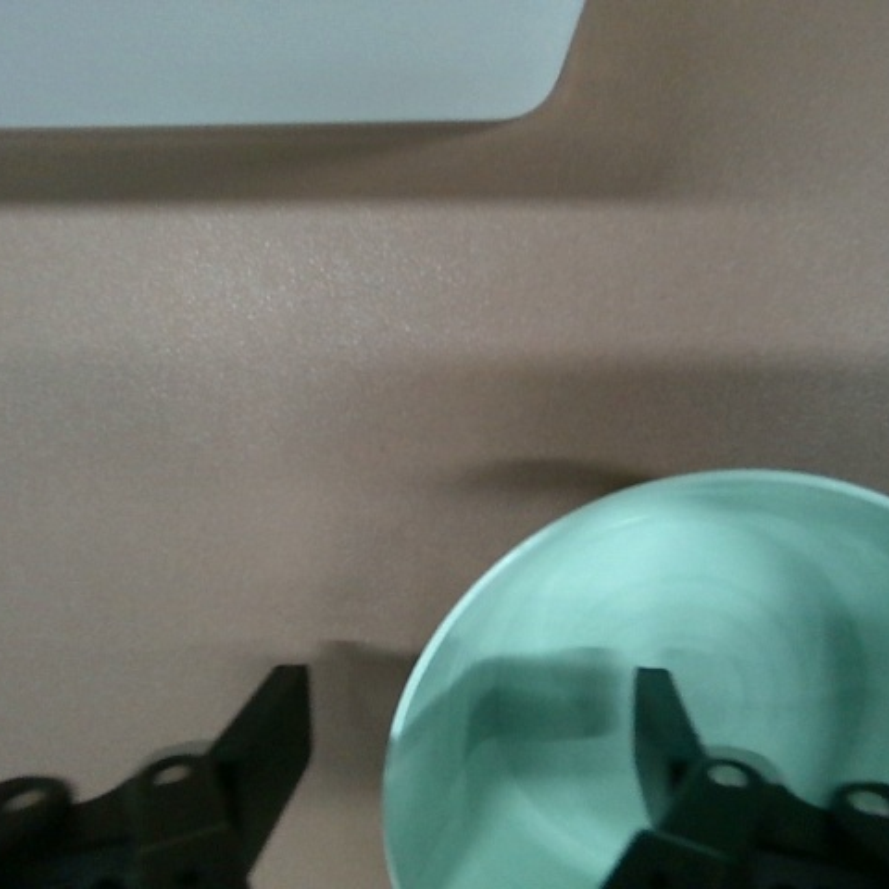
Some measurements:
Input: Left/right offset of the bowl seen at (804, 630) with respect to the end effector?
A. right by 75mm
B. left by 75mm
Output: A
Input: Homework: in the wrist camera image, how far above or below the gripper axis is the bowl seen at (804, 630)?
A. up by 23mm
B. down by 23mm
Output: A
